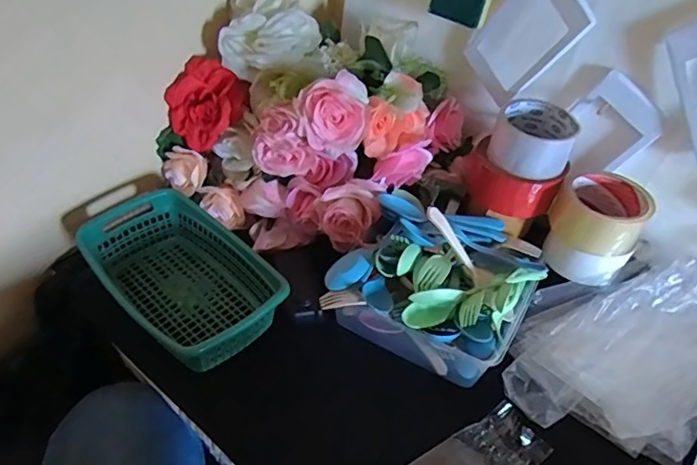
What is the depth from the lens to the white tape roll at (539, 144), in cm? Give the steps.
Opposite edges: (494, 125), (570, 155)
Physical span across the view: about 9.3 cm
Apparent span = sqrt((570 - 494)^2 + (155 - 125)^2) = 82 px
Focal length: about 510 px
Distance = focal length * physical span / apparent span = 510 * 9.3 / 82 = 57.8 cm
